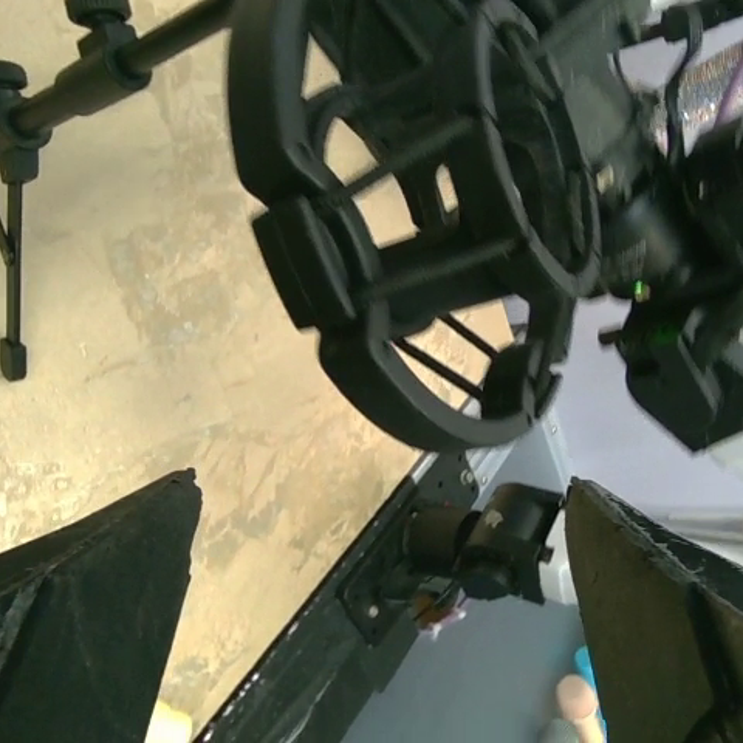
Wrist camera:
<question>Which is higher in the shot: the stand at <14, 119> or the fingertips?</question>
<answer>The stand at <14, 119>.</answer>
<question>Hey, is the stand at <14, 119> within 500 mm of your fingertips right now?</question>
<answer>Yes.</answer>
